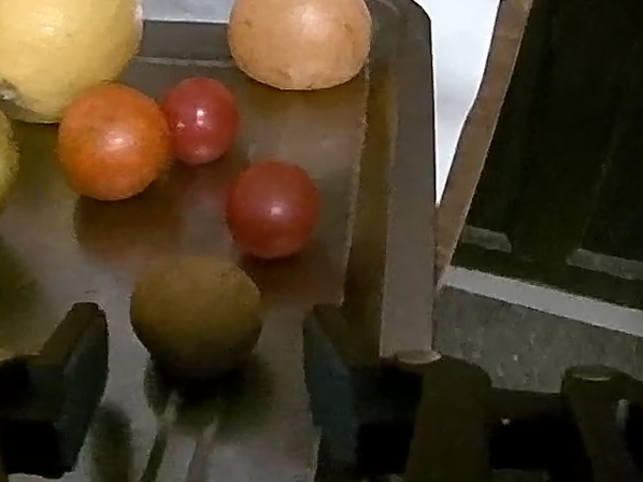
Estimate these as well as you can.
Prompt: How about the small brown fruit, does it exceed 5 centimetres across? (yes/no)
Response: No

Prompt: Give me the range from the camera to the small brown fruit. Answer in centimetres.
Response: Around 16.0 centimetres

